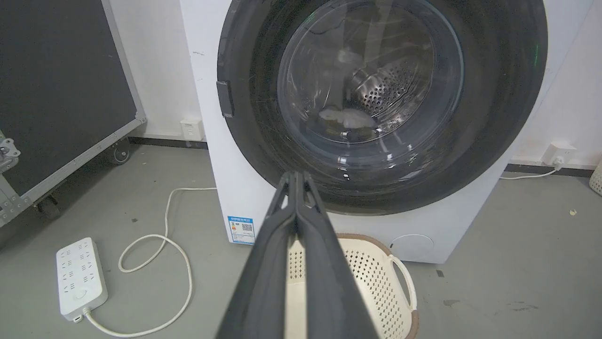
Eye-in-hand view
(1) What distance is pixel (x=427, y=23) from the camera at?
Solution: 0.339m
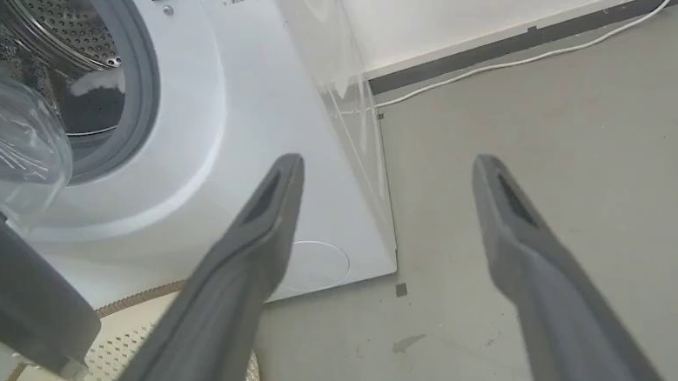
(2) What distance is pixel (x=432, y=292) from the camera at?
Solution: 0.625m
